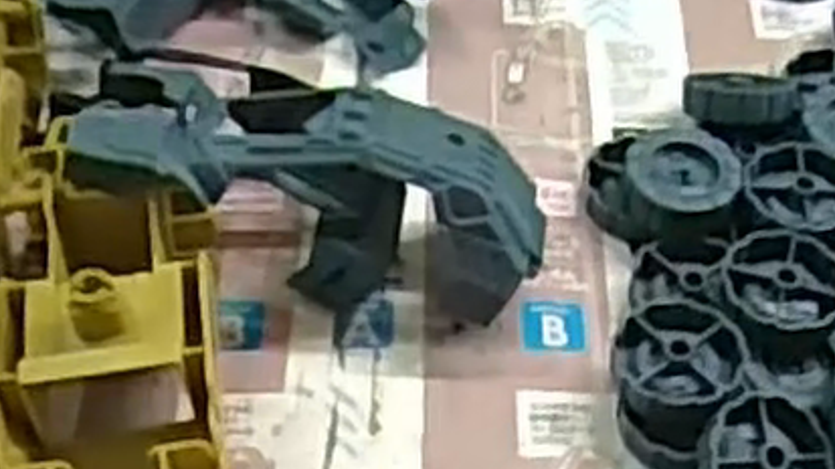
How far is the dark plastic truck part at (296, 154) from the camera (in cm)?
45.6
